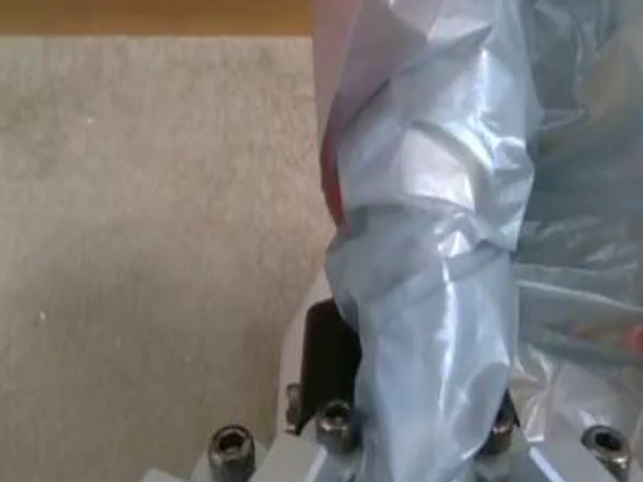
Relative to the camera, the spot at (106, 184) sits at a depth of 405 mm.
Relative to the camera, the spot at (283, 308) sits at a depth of 406 mm.
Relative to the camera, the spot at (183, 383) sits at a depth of 374 mm.
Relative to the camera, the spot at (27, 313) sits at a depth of 365 mm.
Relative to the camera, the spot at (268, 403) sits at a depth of 382 mm.
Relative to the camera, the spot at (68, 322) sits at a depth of 369 mm.
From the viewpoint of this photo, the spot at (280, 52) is 471 mm away.
